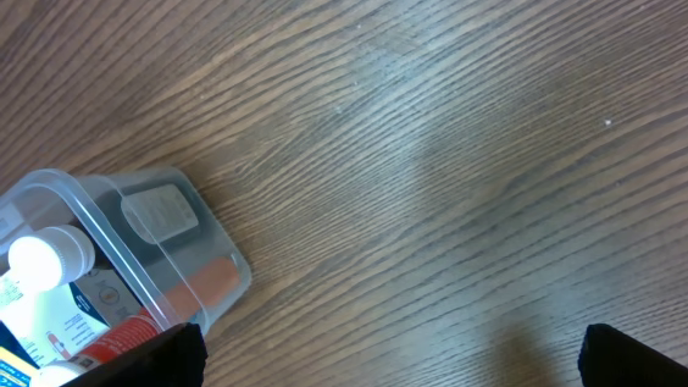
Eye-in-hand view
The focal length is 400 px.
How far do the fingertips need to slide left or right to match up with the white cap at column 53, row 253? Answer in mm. 165 millimetres left, roughly.
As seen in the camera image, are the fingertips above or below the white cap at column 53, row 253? The fingertips appear below the white cap at column 53, row 253 in the camera image.
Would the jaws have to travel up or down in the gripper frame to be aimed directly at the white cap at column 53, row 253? The gripper should go down.
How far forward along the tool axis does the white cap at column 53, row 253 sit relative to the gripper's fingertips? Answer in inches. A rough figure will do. Approximately 4 inches.
